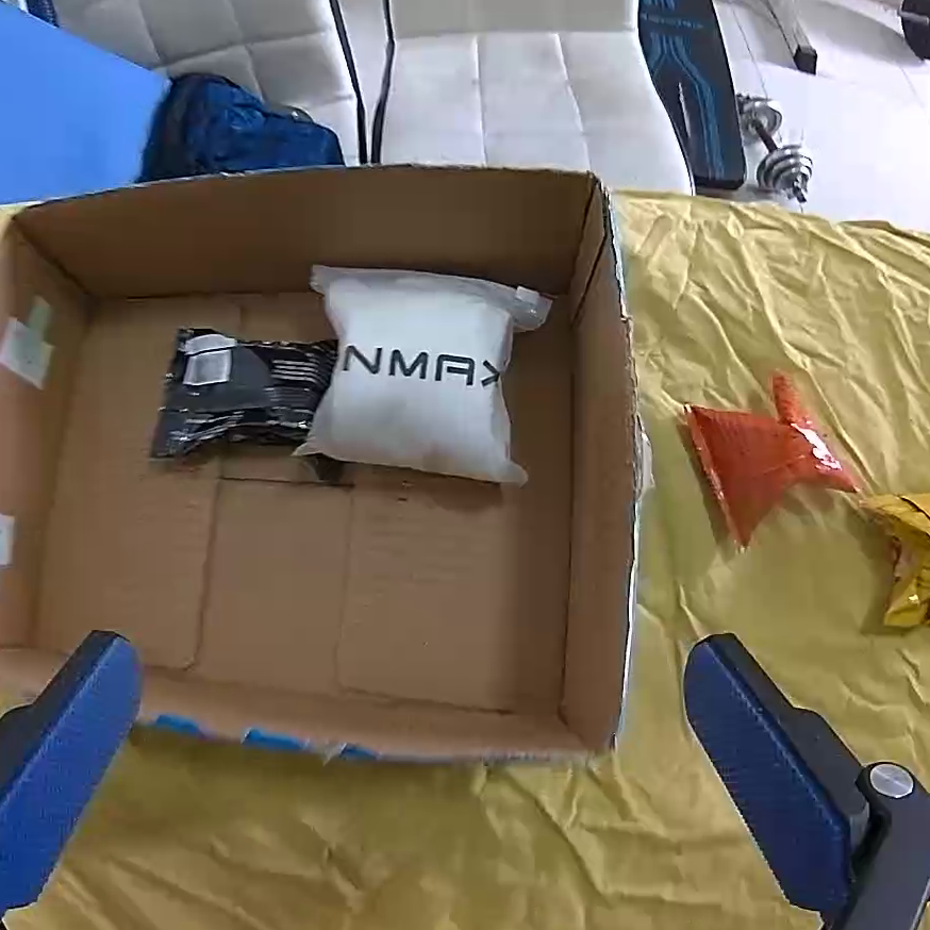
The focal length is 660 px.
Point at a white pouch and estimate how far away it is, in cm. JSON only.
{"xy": [424, 345], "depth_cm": 29.6}
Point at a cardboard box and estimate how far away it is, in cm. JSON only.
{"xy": [376, 613], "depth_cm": 32.5}
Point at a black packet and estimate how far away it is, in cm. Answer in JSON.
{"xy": [234, 393], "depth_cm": 34.5}
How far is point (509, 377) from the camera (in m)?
0.348
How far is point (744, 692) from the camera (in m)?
0.088
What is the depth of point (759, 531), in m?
0.321
